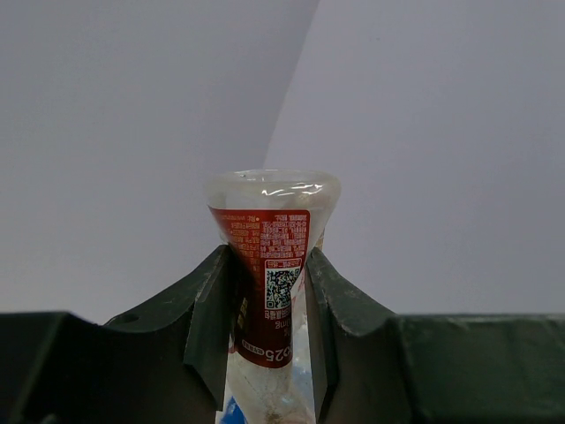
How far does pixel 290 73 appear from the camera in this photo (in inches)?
22.47

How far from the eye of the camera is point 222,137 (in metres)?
0.526

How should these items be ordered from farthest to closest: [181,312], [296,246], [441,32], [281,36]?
[281,36] → [441,32] → [296,246] → [181,312]

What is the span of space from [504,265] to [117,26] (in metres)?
0.510

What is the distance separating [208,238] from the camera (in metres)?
0.608

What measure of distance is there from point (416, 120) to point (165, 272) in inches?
17.56

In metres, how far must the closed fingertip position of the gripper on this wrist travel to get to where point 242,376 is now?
0.056

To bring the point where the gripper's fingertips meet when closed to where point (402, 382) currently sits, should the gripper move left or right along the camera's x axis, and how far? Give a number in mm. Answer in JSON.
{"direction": "right", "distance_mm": 20}

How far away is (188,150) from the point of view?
1.598ft

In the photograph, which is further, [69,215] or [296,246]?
[69,215]

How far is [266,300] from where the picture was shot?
0.427ft

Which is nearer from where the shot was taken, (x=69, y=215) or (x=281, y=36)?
(x=69, y=215)

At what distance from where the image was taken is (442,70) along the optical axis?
44.0cm

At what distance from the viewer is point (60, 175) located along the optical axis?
369mm

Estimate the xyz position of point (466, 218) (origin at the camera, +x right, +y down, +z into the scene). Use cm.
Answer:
(23.2, 0.2, 43.9)

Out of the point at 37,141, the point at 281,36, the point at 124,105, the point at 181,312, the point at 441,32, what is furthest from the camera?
the point at 281,36

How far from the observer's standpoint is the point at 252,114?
21.67 inches

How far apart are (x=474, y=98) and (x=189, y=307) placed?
458mm

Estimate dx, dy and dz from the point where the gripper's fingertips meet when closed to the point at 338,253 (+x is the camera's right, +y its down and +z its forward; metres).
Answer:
(0.091, 0.042, 0.399)

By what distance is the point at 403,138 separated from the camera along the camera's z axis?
478 millimetres

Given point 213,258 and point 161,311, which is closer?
point 161,311

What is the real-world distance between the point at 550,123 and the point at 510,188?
80 mm

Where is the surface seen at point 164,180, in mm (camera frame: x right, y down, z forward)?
(-167, -50, 479)

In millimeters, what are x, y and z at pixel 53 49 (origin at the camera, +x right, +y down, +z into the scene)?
(-214, -155, 315)

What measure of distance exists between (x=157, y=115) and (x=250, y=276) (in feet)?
1.190

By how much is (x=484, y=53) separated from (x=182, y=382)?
1.610 ft

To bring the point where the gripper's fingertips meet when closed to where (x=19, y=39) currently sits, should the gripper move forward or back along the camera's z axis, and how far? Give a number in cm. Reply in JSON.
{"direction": "forward", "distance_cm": 14.4}
